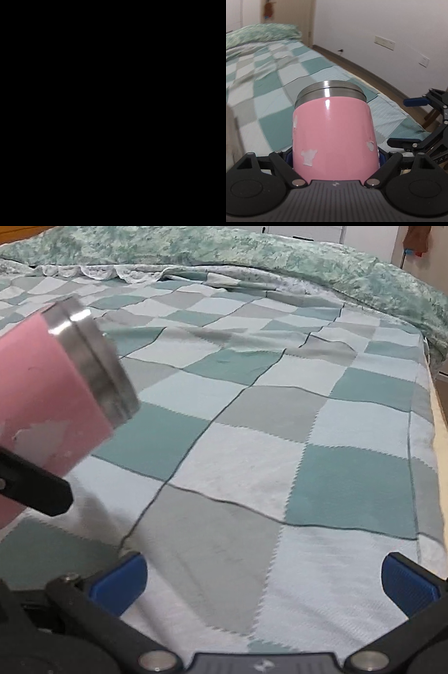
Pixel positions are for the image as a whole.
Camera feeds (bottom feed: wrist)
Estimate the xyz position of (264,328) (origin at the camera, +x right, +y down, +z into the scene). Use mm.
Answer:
(71, -226, 641)

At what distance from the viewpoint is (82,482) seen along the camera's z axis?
0.911 ft

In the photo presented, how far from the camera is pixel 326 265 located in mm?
863

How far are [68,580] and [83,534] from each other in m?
0.153

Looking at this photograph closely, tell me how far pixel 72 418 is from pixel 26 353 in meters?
0.037

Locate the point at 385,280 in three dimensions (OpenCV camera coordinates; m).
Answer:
(0.435, -0.484, 0.854)

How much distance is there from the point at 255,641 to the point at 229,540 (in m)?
0.078

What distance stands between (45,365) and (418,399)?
42.9 centimetres

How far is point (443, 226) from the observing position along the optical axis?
1429 mm

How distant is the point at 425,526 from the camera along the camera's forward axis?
0.232 meters

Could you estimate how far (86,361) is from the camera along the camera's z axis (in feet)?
0.484

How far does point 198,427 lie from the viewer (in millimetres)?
359

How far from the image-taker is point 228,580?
21.0 centimetres

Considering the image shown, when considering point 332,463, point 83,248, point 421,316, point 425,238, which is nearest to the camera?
point 332,463

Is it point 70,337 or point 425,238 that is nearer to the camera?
point 70,337

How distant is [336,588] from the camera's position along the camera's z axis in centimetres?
20.1

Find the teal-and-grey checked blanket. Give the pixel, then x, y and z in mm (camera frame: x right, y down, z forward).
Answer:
(313, 421), at (93, -31, 368)

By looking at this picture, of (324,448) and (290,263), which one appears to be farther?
(290,263)
